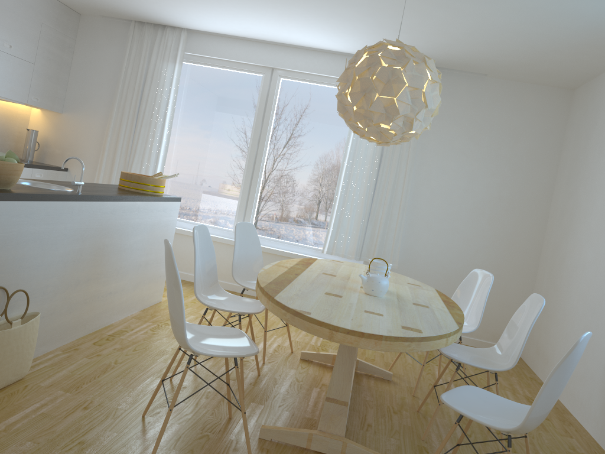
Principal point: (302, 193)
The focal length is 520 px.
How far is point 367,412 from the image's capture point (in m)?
3.12

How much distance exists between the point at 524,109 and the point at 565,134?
46cm

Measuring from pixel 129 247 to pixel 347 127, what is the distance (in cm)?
270

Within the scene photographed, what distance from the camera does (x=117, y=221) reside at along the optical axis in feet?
11.9

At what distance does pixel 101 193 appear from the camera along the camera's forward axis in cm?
349

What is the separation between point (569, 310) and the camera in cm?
422

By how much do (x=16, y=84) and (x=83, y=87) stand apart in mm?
840

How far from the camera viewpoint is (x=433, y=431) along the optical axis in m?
3.04

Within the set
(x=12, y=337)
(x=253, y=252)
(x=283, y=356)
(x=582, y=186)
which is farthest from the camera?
(x=582, y=186)

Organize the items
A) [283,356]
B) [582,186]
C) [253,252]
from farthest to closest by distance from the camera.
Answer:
[582,186]
[253,252]
[283,356]

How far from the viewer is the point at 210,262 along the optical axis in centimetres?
336

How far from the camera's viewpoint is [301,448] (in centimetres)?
254

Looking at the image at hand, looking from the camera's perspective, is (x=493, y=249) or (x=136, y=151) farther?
(x=136, y=151)

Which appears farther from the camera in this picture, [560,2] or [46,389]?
[560,2]

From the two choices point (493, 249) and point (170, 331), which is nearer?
point (170, 331)

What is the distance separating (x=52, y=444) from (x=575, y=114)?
494 cm

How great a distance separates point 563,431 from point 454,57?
3.19m

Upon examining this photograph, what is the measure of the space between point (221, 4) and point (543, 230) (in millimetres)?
3761

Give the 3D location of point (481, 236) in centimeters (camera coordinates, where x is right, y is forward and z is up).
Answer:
(181, 529, -43)

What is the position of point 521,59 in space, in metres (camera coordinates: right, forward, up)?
(1.90, 4.55, 1.17)

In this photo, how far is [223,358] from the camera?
3.56 m

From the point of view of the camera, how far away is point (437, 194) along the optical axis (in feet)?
17.6

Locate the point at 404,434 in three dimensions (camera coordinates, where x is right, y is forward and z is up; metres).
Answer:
(0.57, 2.92, -1.34)
